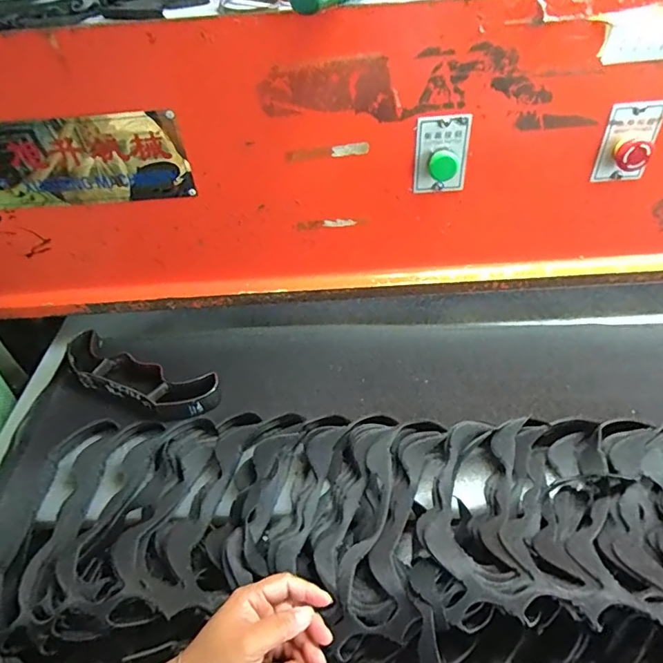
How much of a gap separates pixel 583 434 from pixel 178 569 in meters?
0.461

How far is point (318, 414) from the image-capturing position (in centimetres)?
59.8

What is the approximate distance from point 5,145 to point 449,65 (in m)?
0.479

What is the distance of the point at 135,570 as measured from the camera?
1.481 ft

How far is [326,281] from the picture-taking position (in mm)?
682

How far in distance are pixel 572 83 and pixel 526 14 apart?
9.2 centimetres

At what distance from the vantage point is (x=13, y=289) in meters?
0.688

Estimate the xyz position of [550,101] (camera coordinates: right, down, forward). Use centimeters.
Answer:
(24.0, -25.2, 53.1)

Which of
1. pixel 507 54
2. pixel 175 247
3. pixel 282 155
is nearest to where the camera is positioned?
pixel 507 54

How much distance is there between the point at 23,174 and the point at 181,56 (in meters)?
0.245

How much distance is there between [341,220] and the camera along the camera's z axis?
2.067 feet

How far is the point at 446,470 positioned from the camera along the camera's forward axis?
1.679 feet

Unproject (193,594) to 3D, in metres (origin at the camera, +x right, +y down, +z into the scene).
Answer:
(-0.126, 0.239, 0.443)

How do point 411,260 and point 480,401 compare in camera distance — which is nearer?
point 480,401

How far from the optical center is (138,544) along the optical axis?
1.556 ft

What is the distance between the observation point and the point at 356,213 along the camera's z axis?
0.624 m

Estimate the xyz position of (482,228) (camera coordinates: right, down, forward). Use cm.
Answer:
(19.9, -13.6, 64.2)

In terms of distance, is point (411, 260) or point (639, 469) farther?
point (411, 260)

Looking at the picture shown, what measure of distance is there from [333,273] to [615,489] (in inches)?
16.82

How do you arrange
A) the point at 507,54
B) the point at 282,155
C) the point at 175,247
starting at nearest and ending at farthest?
the point at 507,54 → the point at 282,155 → the point at 175,247

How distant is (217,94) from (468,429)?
452mm

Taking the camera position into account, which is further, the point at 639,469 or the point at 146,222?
the point at 146,222

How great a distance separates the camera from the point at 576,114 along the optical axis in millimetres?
542
